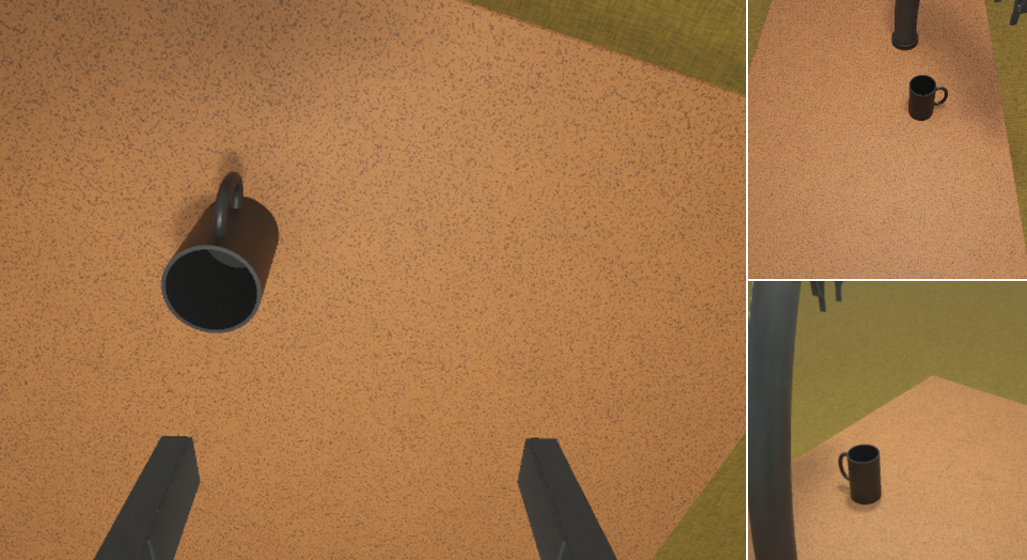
Input: Roughly how far is the surface at (385, 552) from the mug near (216, 276) in the actual scene?
Options: 205 mm | 435 mm
Output: 435 mm
Input: What distance separates the mug near (216, 276) from the camera?
Options: 229 mm | 486 mm | 107 mm | 1033 mm
Output: 486 mm
Input: Tell me how far it is between the surface at (402, 40) and the surface at (420, 553).
Options: 1226 mm | 143 mm | 293 mm | 600 mm
Output: 600 mm
Input: Between the surface at (611, 530) and the surface at (72, 345), what's closest to the camera?
Options: the surface at (72, 345) | the surface at (611, 530)
Output: the surface at (72, 345)
